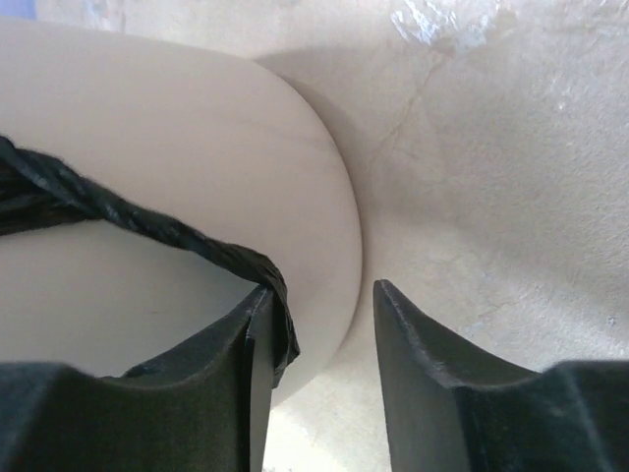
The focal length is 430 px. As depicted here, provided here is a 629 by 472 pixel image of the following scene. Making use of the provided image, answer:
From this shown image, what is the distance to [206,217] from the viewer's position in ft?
0.471

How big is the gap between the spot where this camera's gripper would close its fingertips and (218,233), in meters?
0.041

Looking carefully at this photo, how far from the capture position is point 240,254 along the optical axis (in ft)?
0.474

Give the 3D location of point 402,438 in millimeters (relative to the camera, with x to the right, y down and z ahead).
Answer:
(18, 42, 88)

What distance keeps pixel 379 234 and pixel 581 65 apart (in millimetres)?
108

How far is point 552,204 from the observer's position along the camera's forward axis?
0.149 meters

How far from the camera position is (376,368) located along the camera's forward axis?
23.2 cm

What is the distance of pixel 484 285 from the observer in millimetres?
175

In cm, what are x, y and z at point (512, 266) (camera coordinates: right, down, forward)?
(7.8, 1.2, 16.4)

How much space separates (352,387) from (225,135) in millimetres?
167

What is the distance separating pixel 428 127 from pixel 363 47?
0.051 meters

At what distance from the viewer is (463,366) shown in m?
0.072

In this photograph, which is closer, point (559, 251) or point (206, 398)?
point (206, 398)

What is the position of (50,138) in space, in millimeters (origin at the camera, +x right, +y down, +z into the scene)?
(-74, -27, 122)

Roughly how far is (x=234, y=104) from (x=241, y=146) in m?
0.019

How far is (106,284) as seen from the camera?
0.408 feet

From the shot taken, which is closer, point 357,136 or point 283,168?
point 283,168

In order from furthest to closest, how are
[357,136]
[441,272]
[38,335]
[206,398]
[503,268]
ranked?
[357,136]
[441,272]
[503,268]
[38,335]
[206,398]

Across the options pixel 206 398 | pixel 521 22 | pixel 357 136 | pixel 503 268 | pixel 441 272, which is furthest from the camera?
pixel 357 136

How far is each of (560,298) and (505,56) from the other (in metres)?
0.090

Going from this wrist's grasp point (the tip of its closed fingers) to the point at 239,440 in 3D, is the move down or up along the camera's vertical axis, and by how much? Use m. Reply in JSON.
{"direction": "down", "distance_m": 0.021}

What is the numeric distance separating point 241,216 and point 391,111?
88 millimetres

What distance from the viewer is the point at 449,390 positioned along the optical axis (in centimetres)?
5.3

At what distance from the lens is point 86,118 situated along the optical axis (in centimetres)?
12.9

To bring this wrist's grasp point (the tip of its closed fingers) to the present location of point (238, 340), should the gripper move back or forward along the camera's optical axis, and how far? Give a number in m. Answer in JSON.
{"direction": "back", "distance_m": 0.058}

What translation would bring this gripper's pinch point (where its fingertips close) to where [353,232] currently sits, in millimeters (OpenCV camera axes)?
(15, -19, 60)

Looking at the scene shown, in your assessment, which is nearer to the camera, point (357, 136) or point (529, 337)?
point (529, 337)
